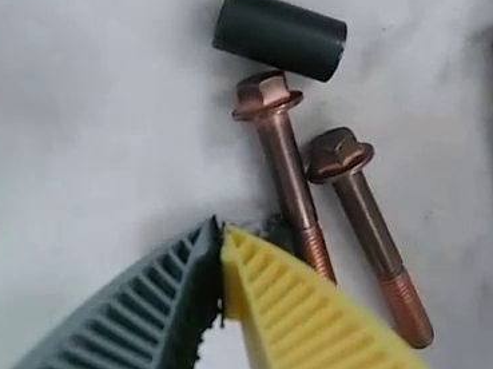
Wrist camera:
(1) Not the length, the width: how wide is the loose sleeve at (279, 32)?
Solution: About 18 mm.
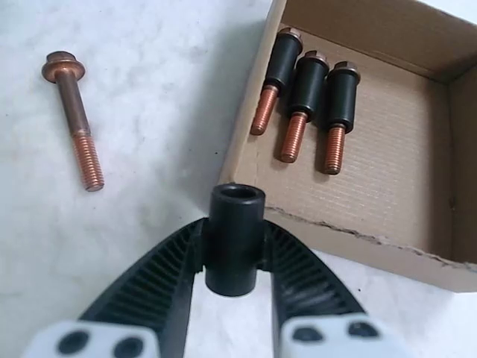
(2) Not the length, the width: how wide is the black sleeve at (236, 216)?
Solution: About 21 mm.
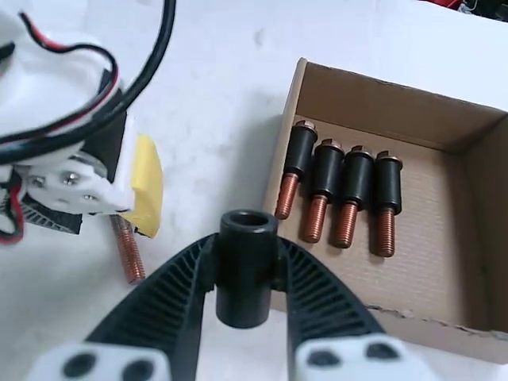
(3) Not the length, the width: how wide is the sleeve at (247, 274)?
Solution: About 21 mm.
